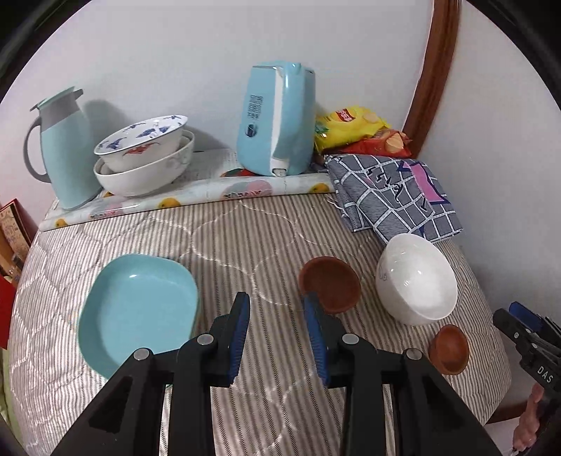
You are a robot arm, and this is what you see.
Kindly provide the distance between the point at <455, 225> and the point at <339, 282>. Answer in inches. No need to be exact. Answer in a sentence. -> It comes to 12 inches.
How far is the point at <455, 225> from where the picture was taken, in inches? No need to be exact. Tell me briefly. -> 13 inches from the camera.
I need to know which is nearer the camera, the point at <100, 315> or the point at <340, 250>. Answer in a sentence. -> The point at <100, 315> is nearer the lens.
Please determine how far apart the point at <451, 254> and the point at <251, 389> are. Answer in inches. No need to be exact. Tell me briefly. -> Roughly 16 inches.
Is the point at <251, 389> or is the point at <437, 322> the farther one from the camera? Tell me briefly. -> The point at <437, 322>, by depth.
what depth is the point at <451, 254> at
Answer in inches. No need to be exact. Answer in a sentence. -> The camera is 13 inches from the point at <451, 254>.
